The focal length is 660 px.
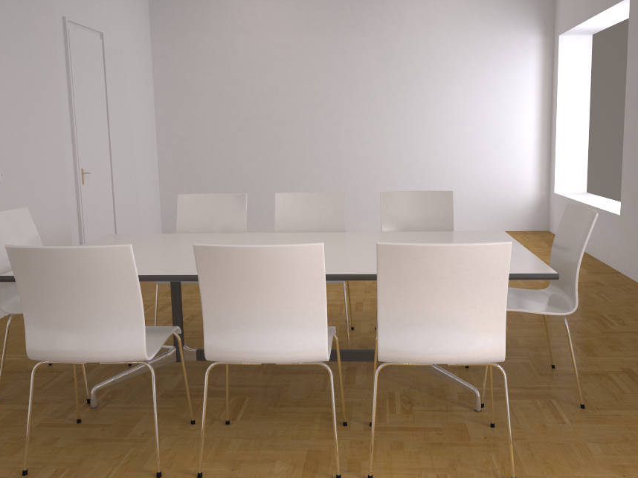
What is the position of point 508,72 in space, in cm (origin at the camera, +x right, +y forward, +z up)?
(242, 831, 212)

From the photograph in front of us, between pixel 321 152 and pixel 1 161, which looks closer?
pixel 1 161

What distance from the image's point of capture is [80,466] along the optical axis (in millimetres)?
2701

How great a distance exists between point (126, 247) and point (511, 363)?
7.61 feet

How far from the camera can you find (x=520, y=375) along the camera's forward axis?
355 cm

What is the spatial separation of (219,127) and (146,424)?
6.17 metres

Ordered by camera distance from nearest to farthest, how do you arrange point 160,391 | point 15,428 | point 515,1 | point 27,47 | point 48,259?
point 48,259, point 15,428, point 160,391, point 27,47, point 515,1

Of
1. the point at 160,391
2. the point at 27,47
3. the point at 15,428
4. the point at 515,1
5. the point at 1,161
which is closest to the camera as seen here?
the point at 15,428

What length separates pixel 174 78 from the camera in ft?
28.6

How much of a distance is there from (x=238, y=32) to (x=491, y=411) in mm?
6845

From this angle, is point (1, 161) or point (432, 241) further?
point (1, 161)

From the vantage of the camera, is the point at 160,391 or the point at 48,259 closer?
the point at 48,259

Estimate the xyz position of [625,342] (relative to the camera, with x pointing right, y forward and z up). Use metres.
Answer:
(1.90, 4.04, -0.64)

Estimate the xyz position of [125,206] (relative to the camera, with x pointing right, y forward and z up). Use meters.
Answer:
(-2.27, 7.78, 0.38)

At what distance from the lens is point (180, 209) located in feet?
14.6

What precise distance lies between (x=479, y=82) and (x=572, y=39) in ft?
3.99

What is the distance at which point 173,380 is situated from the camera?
11.8 ft

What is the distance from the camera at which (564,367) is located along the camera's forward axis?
3639 millimetres

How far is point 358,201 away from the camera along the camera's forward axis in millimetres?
8750

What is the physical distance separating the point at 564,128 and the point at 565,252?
17.5 ft

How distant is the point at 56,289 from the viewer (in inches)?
98.2

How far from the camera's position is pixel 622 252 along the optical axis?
5935 millimetres

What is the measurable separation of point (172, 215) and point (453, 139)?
3.91 metres
